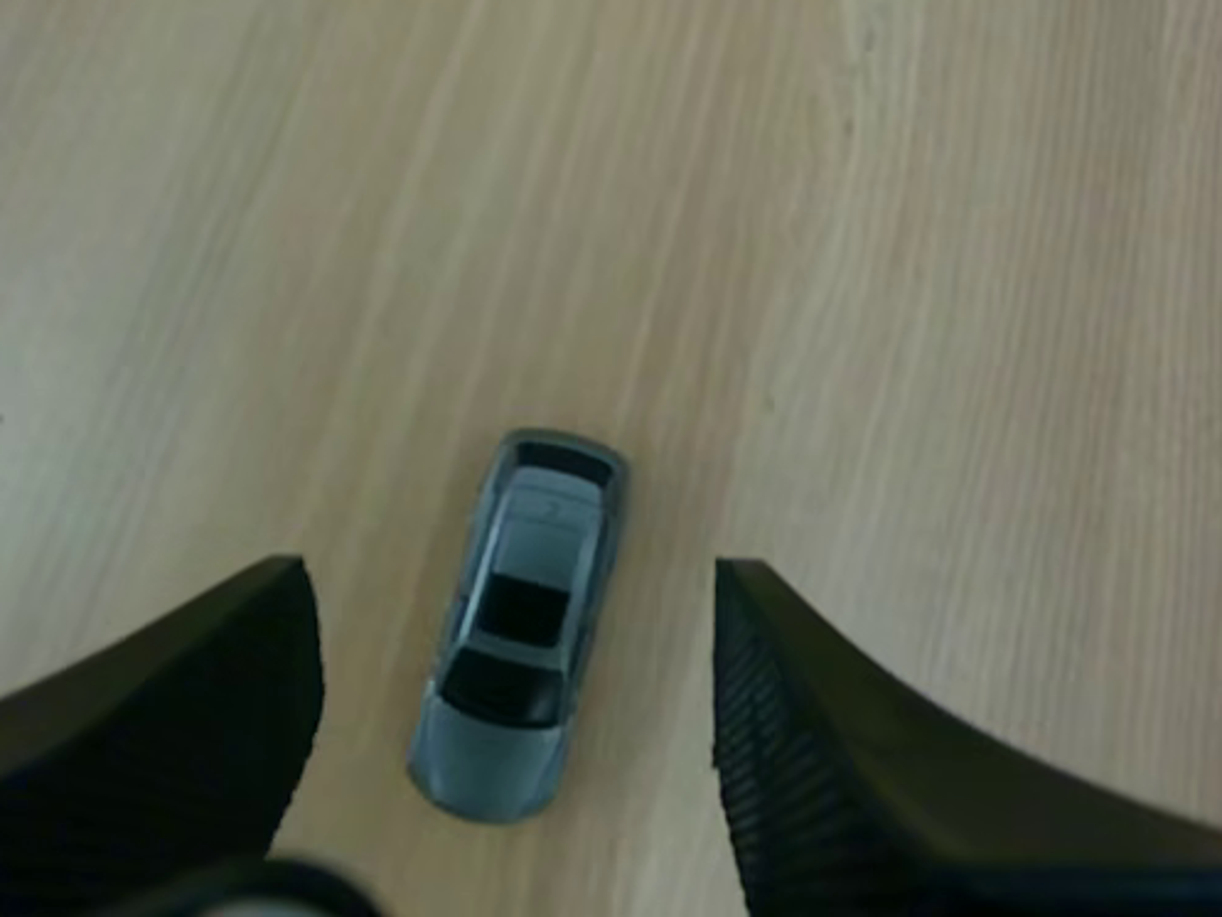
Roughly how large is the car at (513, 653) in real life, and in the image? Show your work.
Physical span ≈ 6.7 cm
Opposite edges: (471, 816), (571, 435)
Apparent span = √((571 − 471)² + (816 − 435)²) = 394 px
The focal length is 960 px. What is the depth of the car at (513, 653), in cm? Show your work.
Depth = focal length × physical span / apparent span = 960 × 6.7 / 394 = 16.3 cm
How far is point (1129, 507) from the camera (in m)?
0.203
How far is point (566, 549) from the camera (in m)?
0.163
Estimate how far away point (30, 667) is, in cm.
16.5
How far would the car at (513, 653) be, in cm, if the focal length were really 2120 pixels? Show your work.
Depth = focal length × physical span / apparent span = 2120 × 6.7 / 394 = 36.1 cm
